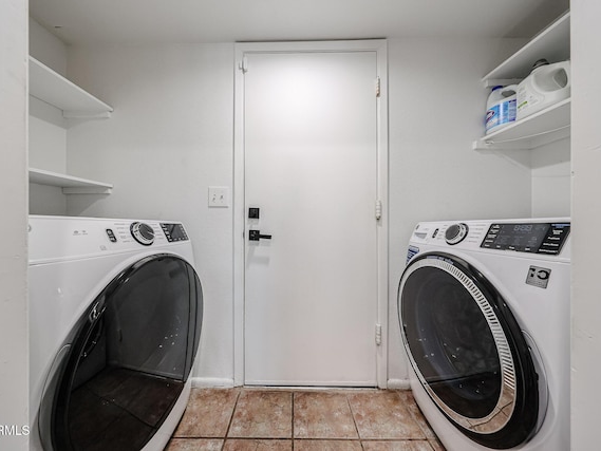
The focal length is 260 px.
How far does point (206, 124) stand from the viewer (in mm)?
1434

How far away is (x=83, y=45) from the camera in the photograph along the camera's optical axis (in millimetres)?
1432

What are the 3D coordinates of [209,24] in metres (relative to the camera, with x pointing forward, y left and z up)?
(1.31, 0.47, 1.03)

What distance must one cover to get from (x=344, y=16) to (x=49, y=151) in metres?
1.70

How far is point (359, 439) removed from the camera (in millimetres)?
1114

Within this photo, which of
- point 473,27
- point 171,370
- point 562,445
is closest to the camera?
point 562,445

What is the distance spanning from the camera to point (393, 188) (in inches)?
57.3

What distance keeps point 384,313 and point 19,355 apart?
4.63ft

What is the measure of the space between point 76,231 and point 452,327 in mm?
1224

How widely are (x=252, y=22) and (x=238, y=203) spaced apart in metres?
0.92

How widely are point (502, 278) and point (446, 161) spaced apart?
0.91 metres

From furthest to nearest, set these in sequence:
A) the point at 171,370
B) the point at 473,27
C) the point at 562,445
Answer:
1. the point at 473,27
2. the point at 171,370
3. the point at 562,445

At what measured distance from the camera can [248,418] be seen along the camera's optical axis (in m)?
1.20

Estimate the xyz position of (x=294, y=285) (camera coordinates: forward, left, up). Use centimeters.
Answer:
(144, 4, -34)

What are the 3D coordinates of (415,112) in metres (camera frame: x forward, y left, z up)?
(1.46, -0.64, 0.63)

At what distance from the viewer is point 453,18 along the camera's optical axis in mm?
1314

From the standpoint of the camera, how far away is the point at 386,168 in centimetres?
144

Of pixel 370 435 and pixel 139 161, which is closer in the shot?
pixel 370 435

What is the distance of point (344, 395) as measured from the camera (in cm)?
138

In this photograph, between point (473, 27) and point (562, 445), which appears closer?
point (562, 445)

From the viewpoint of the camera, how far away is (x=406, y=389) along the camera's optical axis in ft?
4.68

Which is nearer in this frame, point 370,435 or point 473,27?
point 370,435

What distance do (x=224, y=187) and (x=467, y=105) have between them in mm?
1430
